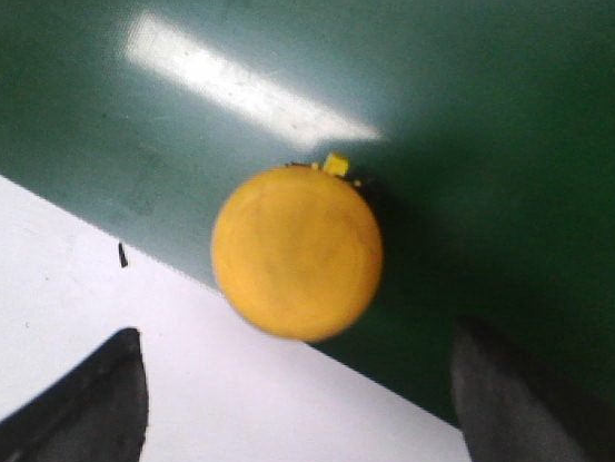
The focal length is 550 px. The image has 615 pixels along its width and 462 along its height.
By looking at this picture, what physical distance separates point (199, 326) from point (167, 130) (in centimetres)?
11.8

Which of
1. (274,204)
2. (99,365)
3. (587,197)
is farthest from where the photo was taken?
(587,197)

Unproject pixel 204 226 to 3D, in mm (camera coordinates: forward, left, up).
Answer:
(200, 38, 2)

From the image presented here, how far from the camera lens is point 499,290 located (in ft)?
0.62

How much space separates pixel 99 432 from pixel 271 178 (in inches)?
2.47

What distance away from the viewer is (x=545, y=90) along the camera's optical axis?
0.587 ft

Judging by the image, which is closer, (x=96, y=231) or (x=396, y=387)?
(x=396, y=387)

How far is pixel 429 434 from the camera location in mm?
271

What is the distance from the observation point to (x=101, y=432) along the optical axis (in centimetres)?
9.0

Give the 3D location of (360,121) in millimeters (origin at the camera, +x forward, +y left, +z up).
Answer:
(188, -18, 37)

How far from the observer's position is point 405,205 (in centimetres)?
18.9

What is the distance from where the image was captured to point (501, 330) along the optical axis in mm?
191

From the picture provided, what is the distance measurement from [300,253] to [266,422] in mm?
186

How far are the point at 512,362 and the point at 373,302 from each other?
0.10 metres

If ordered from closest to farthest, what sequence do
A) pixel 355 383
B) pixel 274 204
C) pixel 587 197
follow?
1. pixel 274 204
2. pixel 587 197
3. pixel 355 383

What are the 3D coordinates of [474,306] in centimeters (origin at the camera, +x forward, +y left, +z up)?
(19.1, -5.7, -2.6)

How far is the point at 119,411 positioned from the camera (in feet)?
0.32

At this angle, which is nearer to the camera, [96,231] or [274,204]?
[274,204]

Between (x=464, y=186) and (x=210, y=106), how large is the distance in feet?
0.30

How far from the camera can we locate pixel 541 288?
0.614 feet

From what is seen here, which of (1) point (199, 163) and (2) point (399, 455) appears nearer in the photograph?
(1) point (199, 163)

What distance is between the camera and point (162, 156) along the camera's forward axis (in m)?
0.20

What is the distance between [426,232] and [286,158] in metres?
0.06
